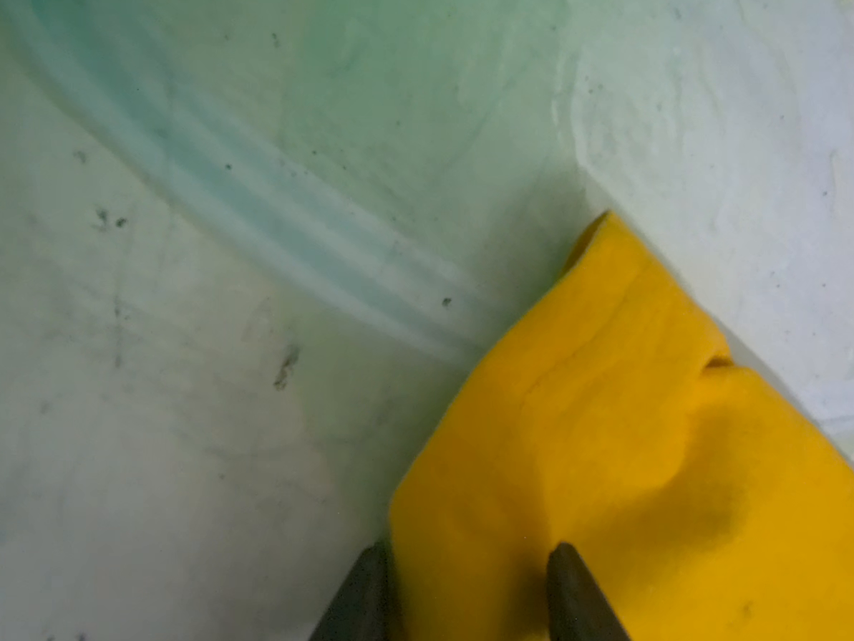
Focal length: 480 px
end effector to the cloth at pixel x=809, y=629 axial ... 22 mm
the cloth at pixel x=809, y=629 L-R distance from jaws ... Right 99 mm
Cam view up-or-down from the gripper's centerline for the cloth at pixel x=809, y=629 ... Down
